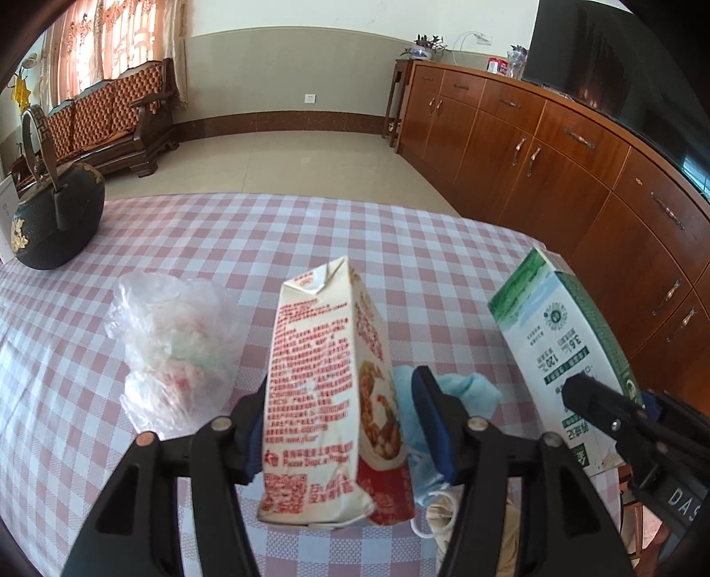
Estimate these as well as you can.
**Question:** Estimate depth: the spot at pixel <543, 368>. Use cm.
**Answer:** 12 cm

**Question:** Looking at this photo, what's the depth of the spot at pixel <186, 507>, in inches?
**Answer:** 3 in

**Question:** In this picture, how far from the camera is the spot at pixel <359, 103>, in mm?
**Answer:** 1863 mm

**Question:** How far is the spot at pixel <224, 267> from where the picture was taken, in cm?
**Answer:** 20 cm

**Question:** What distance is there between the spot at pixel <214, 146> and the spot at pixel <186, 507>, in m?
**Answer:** 2.22 m

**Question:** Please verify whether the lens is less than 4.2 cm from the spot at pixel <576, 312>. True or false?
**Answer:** false

